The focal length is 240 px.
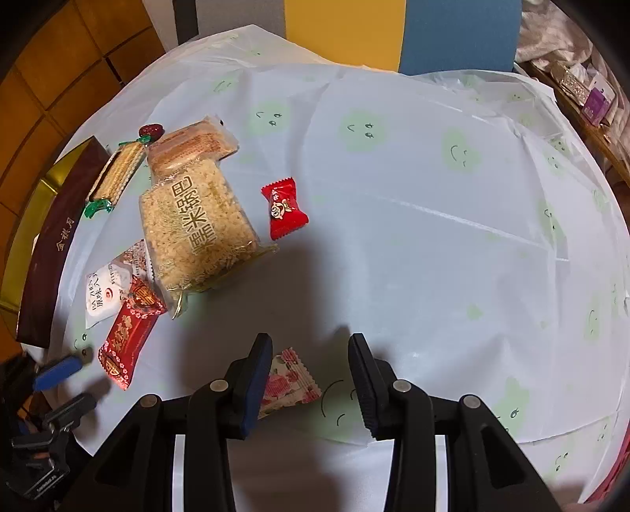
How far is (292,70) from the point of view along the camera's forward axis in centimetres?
23.5

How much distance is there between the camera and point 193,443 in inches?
1.91

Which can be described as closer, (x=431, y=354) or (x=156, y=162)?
(x=431, y=354)

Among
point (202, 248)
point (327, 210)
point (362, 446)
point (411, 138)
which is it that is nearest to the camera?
point (362, 446)

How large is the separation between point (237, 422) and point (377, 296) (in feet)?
0.354

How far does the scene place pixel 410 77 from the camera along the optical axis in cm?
22.8

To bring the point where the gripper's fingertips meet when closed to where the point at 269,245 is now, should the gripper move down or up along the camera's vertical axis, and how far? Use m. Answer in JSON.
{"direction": "up", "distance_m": 0.056}

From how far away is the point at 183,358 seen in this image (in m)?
0.138

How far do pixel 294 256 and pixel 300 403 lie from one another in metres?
0.091

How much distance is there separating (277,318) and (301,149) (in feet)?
0.459

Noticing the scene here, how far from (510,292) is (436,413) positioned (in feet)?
0.434

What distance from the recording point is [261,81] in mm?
225

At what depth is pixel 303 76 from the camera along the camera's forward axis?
227 millimetres

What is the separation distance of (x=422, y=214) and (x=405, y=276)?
2.06 inches

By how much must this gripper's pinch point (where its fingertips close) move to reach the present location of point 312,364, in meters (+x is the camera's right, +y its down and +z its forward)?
(0.001, 0.015, 0.004)

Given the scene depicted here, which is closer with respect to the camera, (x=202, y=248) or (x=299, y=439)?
(x=299, y=439)

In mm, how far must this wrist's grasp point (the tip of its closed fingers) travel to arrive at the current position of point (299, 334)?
12

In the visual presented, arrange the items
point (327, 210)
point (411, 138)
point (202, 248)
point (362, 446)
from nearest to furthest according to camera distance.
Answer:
point (362, 446), point (202, 248), point (327, 210), point (411, 138)

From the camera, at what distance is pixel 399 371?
0.127 m

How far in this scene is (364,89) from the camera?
0.214 m

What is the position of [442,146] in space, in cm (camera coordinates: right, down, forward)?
(12.7, -12.2, 18.1)

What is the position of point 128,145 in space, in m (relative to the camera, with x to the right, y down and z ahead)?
(-0.223, -0.159, 0.203)

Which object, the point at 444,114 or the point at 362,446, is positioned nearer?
the point at 362,446

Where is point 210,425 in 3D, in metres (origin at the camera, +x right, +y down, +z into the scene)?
(-0.029, 0.044, 0.056)

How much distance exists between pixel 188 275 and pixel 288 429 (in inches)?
4.35

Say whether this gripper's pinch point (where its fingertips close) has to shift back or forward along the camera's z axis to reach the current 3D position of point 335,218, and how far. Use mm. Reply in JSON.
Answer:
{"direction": "forward", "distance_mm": 33}

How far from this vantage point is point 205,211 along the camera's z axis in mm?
152
